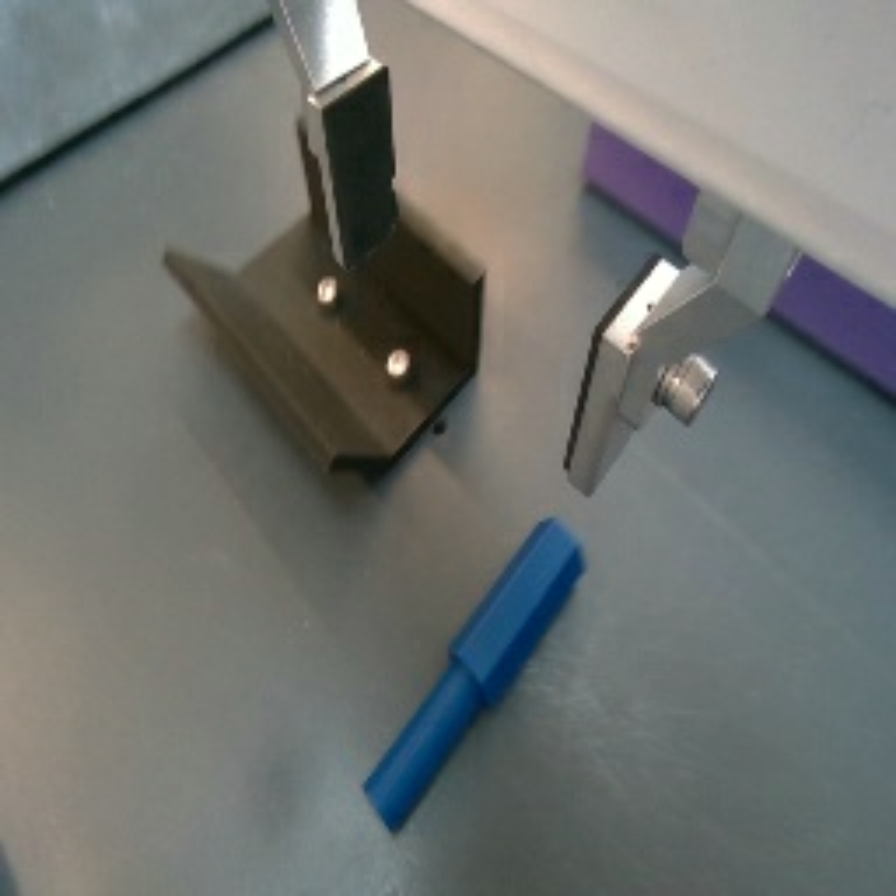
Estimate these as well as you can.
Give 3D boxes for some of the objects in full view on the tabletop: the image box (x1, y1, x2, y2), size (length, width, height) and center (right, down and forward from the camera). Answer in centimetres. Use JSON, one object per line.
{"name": "blue plastic peg", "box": [364, 518, 584, 830], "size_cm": [9.7, 2.1, 2.1], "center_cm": [1.2, 6.0, 19.6]}

